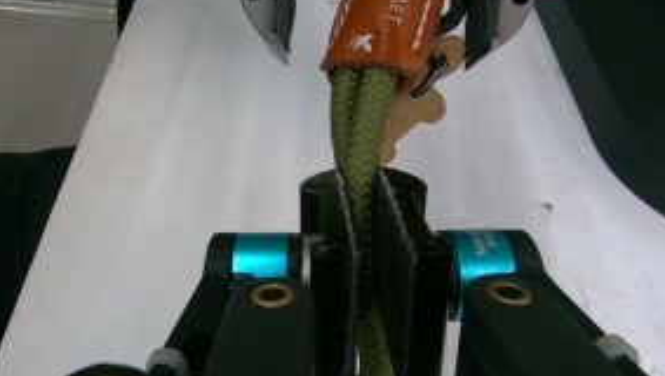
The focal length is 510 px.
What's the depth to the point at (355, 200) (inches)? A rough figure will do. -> 4 inches
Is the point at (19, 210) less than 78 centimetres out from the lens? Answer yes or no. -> yes
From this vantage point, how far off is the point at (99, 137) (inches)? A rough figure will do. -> 11 inches
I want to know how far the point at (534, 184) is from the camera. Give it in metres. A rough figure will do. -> 0.29 metres
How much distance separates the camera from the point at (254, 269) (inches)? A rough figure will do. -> 3 inches
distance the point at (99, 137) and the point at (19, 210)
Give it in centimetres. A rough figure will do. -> 16 centimetres
